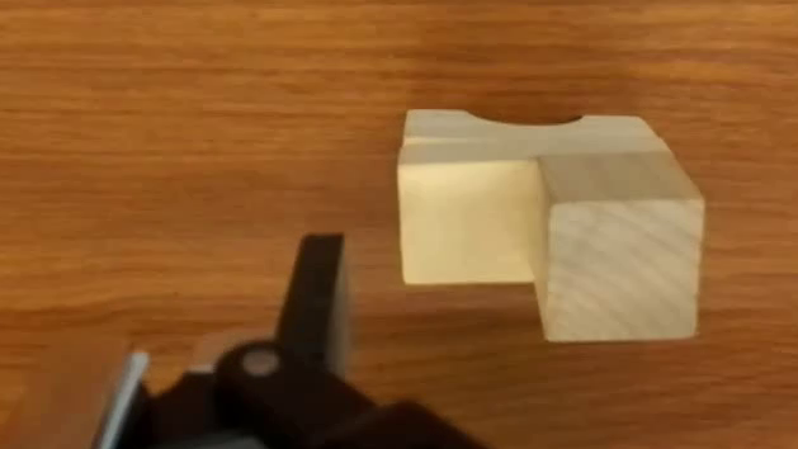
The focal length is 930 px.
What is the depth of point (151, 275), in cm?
26.3
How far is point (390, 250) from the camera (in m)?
0.260
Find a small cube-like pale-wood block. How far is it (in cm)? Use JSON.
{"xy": [551, 206], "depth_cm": 18.6}
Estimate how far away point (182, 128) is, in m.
0.250
